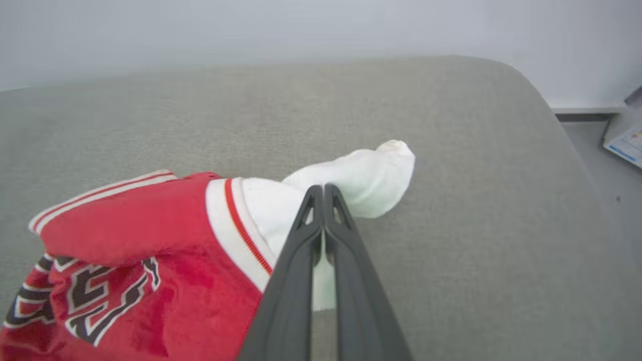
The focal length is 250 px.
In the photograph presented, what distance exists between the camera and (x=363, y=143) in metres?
0.29

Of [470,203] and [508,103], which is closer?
[470,203]

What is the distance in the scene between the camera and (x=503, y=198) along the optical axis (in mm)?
251

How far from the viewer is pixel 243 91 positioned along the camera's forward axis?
13.52 inches

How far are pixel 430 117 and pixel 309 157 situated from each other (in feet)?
0.54

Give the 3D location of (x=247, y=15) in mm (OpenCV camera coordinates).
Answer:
(-139, -317, 469)

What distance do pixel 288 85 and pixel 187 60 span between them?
0.35 metres

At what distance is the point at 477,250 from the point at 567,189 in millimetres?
141

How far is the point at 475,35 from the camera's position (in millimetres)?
495

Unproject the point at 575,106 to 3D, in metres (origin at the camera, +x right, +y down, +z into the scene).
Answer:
(0.724, -0.201, 0.652)

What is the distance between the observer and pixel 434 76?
0.35 meters

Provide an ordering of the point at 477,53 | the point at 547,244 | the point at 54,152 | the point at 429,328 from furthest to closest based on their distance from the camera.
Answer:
the point at 477,53 → the point at 54,152 → the point at 547,244 → the point at 429,328

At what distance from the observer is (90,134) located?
0.31 meters

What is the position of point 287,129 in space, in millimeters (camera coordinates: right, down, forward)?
(-39, -59, 299)

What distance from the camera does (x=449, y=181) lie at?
0.26m

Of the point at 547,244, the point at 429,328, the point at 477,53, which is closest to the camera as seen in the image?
the point at 429,328

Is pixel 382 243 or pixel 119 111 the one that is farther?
pixel 119 111

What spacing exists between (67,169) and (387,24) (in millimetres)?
567

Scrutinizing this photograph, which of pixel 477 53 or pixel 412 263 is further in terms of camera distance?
pixel 477 53

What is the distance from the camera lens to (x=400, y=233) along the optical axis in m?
0.23

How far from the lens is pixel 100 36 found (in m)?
0.50

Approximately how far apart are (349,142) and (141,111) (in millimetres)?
288

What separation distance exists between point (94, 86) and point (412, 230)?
1.670 ft
